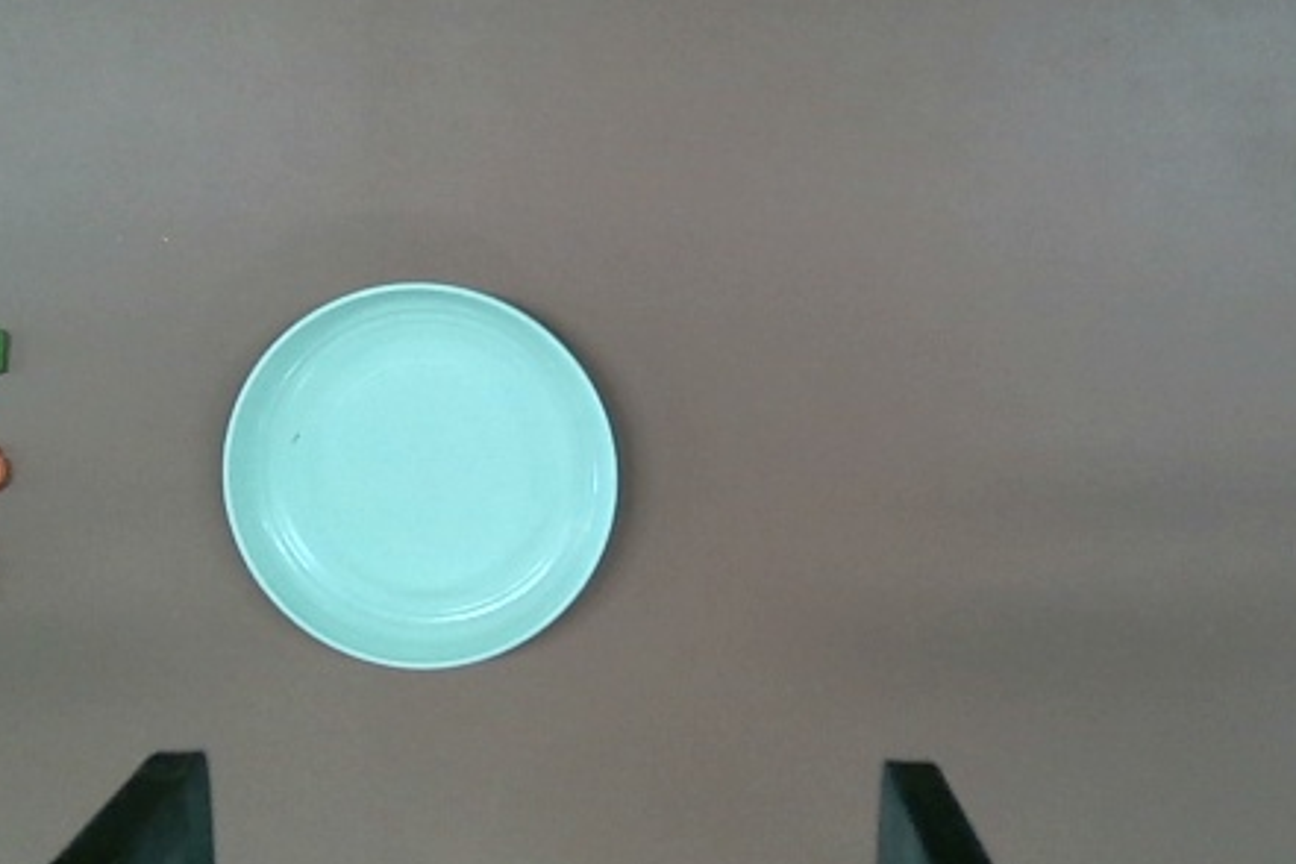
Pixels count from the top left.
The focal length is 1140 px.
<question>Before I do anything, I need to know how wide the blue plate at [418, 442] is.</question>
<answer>19.9 cm</answer>
